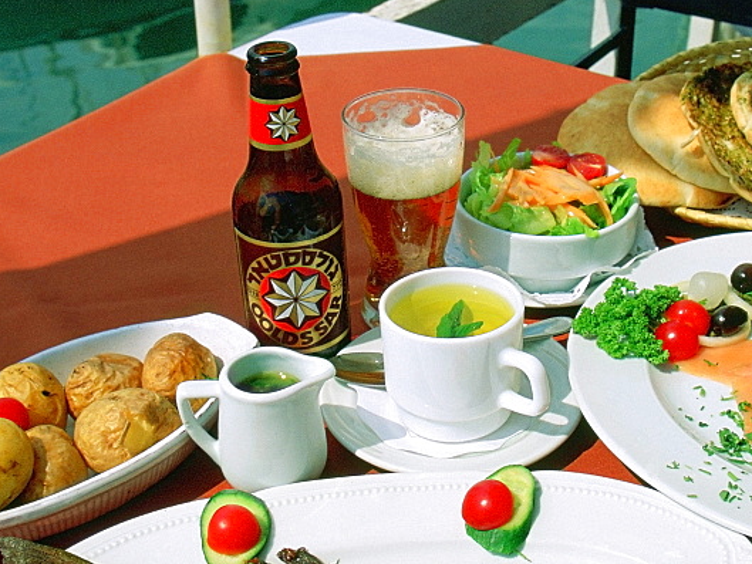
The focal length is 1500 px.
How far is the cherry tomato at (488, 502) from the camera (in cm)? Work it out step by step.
Opposite edges: (461, 505), (514, 505)
Actual size ≈ 2.7 cm
Apparent size = 514 - 461 = 53 px
Depth = focal length * actual size / apparent size = 1500 * 2.7 / 53 = 76.4 cm
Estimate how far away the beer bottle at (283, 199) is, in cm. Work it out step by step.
Opposite edges: (279, 40), (297, 352)
Actual size ≈ 18.3 cm
Apparent size = sqrt((297 - 279)^2 + (352 - 40)^2) = 313 px
Depth = focal length * actual size / apparent size = 1500 * 18.3 / 313 = 87.7 cm
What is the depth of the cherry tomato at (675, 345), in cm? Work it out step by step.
Opposite edges: (655, 337), (699, 337)
Actual size ≈ 2.7 cm
Apparent size = 699 - 655 = 44 px
Depth = focal length * actual size / apparent size = 1500 * 2.7 / 44 = 92.0 cm
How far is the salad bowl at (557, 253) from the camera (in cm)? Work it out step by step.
Opposite edges: (448, 243), (635, 242)
Actual size ≈ 12.1 cm
Apparent size = sqrt((635 - 448)^2 + (243 - 242)^2) = 187 px
Depth = focal length * actual size / apparent size = 1500 * 12.1 / 187 = 97.1 cm
